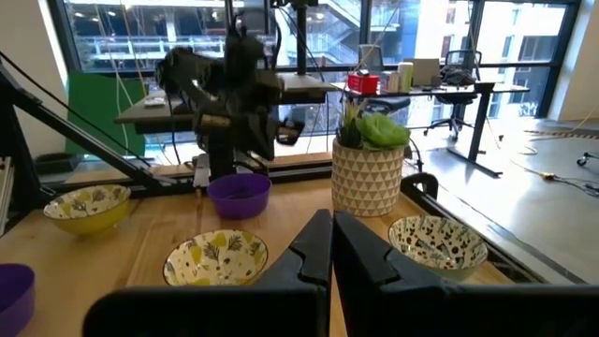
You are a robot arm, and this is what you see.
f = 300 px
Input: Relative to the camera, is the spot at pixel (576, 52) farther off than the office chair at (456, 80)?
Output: yes
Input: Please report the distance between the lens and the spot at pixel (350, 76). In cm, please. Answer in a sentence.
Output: Relative to the camera, the spot at pixel (350, 76) sits at a depth of 253.0 centimetres.
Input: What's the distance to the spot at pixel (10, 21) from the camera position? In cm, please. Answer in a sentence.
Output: The distance between the lens and the spot at pixel (10, 21) is 255.5 centimetres.
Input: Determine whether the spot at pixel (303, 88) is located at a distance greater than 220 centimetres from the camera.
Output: no
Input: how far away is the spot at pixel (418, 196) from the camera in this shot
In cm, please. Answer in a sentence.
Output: The spot at pixel (418, 196) has a depth from the camera of 61.3 centimetres.
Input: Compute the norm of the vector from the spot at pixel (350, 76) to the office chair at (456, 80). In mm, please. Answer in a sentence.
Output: The direct distance between the spot at pixel (350, 76) and the office chair at (456, 80) works out to 1173 millimetres.
